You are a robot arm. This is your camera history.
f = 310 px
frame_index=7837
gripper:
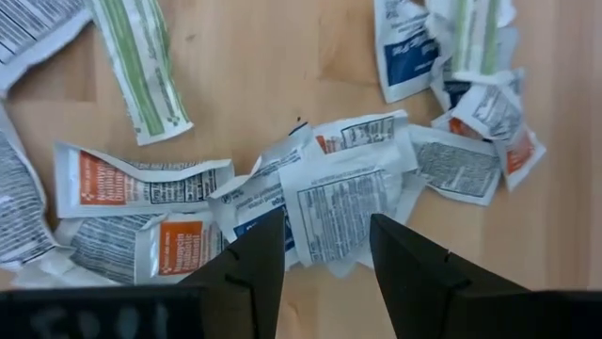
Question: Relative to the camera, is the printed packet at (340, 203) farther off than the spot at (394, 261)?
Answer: yep

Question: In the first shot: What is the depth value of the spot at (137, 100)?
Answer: 0.116 m

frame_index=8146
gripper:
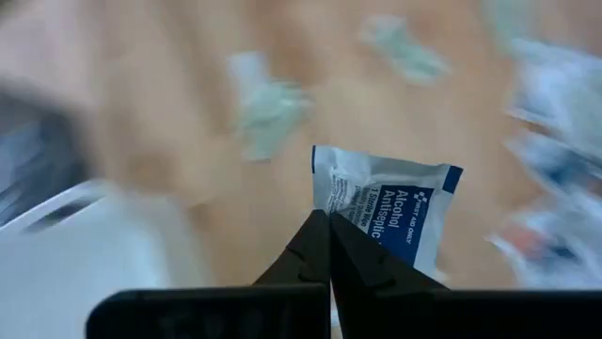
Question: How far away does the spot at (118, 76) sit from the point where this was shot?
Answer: 0.298 m

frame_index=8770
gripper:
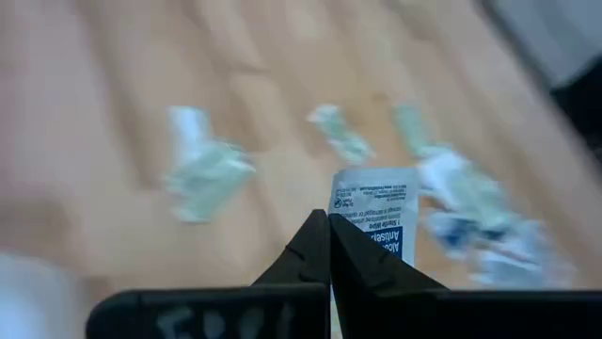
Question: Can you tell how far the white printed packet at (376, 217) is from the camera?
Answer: 0.139 m

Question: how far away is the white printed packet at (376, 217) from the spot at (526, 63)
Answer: 0.326 m

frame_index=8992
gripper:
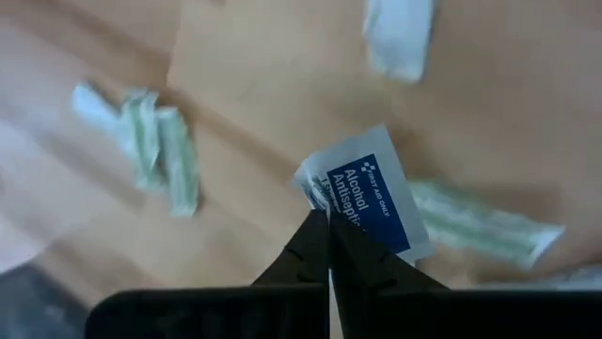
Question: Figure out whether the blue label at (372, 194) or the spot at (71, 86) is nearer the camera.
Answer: the blue label at (372, 194)

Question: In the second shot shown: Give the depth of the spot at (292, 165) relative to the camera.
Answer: 0.243 m

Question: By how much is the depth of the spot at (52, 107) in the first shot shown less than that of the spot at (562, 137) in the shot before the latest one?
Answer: 0.203 m

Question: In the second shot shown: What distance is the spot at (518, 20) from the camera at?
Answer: 0.202 m

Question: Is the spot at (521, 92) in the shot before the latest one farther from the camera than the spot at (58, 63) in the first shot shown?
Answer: yep

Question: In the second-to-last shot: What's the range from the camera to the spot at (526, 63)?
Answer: 0.337 m

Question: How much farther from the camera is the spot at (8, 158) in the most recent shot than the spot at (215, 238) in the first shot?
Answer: 0.097 m

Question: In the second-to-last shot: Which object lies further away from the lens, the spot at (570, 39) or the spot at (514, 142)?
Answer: the spot at (570, 39)

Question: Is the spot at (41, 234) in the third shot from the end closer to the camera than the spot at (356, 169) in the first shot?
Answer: nope

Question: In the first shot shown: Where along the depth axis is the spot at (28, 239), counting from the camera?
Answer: 0.107 m

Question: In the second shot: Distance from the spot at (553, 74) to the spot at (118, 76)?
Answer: 0.360 m

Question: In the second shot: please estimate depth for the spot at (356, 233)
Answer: 0.087 m

